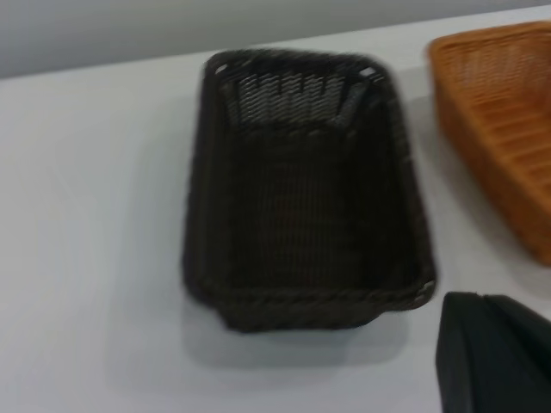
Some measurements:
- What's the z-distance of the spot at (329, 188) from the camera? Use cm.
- 58.1 cm
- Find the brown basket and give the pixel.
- (508, 112)
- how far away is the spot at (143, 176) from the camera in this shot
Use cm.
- 59.7 cm
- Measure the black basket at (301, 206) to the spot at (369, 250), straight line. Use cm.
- 9.0 cm
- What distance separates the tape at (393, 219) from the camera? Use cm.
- not in the image
